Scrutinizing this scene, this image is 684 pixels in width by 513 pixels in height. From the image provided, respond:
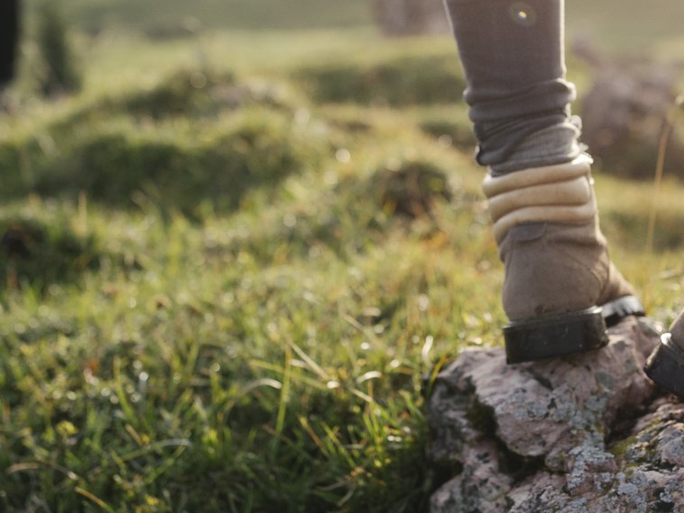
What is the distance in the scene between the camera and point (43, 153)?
20.9ft

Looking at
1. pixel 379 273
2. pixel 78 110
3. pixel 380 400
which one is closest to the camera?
pixel 380 400

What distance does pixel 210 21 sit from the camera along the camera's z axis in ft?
157

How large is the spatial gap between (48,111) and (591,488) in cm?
699

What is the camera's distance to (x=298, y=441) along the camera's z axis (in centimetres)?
241

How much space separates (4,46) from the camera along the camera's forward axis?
8438 mm

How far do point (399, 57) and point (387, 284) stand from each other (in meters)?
10.1

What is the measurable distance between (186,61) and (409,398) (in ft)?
20.7

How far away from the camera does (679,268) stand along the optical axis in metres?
3.18

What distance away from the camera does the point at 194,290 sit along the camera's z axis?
133 inches

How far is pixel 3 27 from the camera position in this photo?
8357 mm

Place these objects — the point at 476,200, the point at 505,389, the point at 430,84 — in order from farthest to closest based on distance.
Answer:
the point at 430,84 > the point at 476,200 > the point at 505,389

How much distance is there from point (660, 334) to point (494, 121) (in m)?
0.82

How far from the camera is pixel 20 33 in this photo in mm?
8561

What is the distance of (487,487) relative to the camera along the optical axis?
1968mm

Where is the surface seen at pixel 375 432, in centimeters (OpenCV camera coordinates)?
(10, 48, 228)

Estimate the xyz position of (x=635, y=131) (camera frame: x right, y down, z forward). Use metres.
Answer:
(3.38, -1.44, 9.28)

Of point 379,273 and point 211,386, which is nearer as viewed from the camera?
point 211,386

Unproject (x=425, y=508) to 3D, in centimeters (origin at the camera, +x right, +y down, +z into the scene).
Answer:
(23, 67, 218)

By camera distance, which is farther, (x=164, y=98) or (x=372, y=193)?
(x=164, y=98)

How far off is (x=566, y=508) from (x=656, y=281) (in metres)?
1.50

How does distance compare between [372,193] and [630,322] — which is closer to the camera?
[630,322]

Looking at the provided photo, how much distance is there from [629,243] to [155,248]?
362cm
